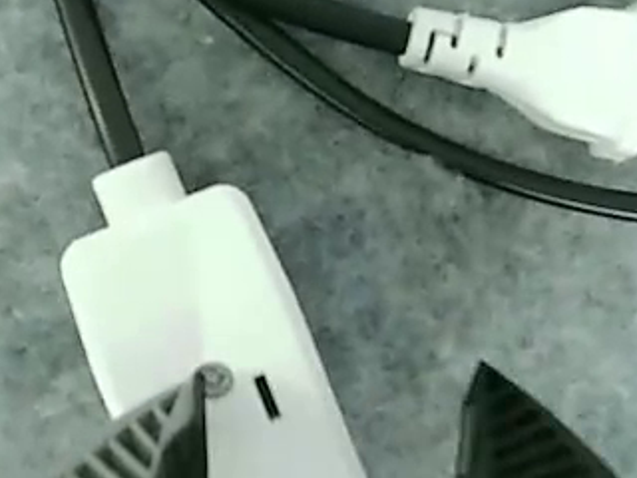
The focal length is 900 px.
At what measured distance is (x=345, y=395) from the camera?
0.479 feet

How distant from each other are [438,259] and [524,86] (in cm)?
3.0

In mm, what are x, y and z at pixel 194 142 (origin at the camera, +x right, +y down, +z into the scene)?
(-19, -15, 138)

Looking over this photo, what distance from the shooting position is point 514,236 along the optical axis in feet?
0.489

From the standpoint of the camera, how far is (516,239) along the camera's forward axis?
0.149 metres

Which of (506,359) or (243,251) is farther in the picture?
(506,359)

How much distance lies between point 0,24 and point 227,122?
3.6 centimetres

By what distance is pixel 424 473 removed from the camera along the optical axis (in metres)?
0.149

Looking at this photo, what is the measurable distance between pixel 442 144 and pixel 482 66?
13mm

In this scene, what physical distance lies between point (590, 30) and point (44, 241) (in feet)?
0.292

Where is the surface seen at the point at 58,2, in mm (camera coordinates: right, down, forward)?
(-38, -35, 132)

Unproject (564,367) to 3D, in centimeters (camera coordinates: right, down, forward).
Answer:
(4.1, 2.2, 15.2)

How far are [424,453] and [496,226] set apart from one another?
39mm

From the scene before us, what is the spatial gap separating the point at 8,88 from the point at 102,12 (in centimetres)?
1.8

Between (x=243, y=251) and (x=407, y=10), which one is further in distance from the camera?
(x=407, y=10)

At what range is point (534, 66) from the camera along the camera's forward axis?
5.47 inches

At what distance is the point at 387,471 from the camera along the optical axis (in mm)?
148

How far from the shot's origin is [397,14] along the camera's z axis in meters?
0.143

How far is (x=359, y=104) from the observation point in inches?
5.53

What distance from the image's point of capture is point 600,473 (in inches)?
3.99
